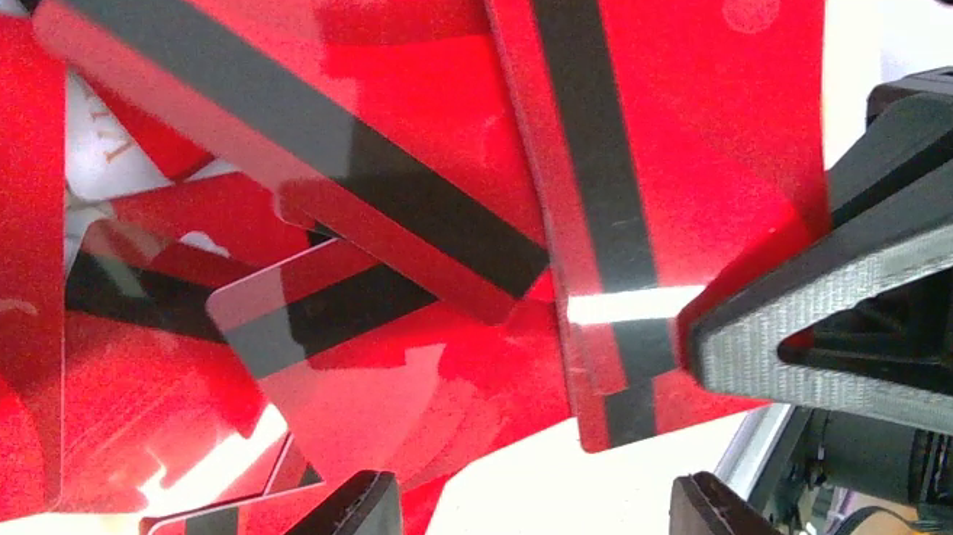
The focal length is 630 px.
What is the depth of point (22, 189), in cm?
10.4
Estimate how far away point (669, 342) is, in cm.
12.5
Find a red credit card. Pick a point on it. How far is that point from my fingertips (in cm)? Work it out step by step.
Where the fingertips would meet: pixel (538, 505), depth ≈ 9.5 cm
Red credit card: pixel (666, 76), depth ≈ 10.1 cm
Ahead = object depth - fingertip depth = 10.1 - 9.5 = 0.6 cm
Right of the fingertips ≈ 2.1 cm
Down from the fingertips ≈ -6.7 cm
Total distance = √(ahead² + right² + down²) = √(0.6² + 2.1² + (-6.7)²) = 7.0 cm
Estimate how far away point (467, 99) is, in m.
0.098
